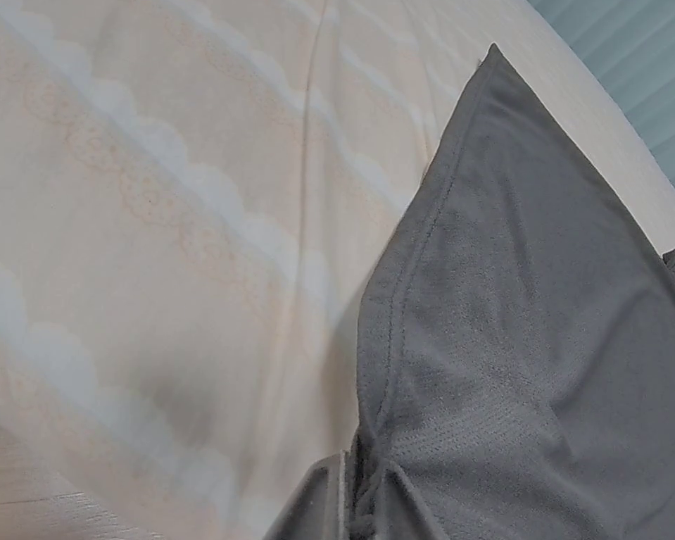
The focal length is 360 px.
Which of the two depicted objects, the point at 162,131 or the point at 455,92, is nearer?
the point at 162,131

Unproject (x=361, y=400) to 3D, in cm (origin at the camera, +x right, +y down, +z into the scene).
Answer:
(0.8, 4.5, 12.1)

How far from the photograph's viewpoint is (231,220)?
12.8 centimetres

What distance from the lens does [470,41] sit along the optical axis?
353 millimetres

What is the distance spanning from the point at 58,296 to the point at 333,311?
91 millimetres

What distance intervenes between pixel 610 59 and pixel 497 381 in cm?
170.9

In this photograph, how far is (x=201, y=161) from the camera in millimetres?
131

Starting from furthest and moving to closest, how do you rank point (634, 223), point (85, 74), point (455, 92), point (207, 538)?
point (634, 223) → point (455, 92) → point (85, 74) → point (207, 538)

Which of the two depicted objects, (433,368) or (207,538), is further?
(433,368)

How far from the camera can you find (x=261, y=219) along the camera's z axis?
0.135m

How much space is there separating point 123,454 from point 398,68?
0.266 metres

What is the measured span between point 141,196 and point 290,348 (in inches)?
2.85

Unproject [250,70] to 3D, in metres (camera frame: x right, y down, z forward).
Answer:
(-0.043, -0.098, 0.164)

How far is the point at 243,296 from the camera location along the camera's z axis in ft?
0.393

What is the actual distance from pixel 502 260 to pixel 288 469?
0.154 m

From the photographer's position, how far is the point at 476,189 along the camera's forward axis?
20.9 cm

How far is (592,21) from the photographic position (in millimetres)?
1080

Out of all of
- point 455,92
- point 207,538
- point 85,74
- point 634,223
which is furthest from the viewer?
point 634,223

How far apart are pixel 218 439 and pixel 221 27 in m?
0.191

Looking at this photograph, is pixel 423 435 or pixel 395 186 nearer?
pixel 423 435

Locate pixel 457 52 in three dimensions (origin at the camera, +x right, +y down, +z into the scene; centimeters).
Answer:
(11.5, -21.2, 31.3)

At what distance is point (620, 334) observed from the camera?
0.774ft

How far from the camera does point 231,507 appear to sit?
0.096 meters
